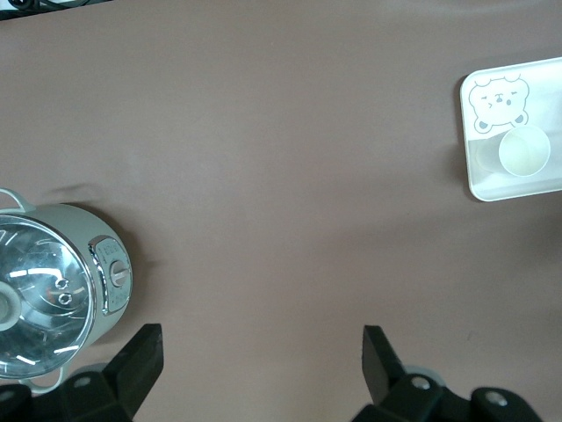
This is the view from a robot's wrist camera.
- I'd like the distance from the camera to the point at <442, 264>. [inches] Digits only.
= 24.0
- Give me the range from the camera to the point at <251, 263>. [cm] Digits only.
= 61.0
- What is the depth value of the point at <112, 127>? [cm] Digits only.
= 58.7
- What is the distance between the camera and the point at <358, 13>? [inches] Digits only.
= 22.3
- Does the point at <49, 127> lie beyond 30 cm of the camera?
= Yep
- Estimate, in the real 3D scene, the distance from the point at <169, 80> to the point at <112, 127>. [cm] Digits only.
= 12.8
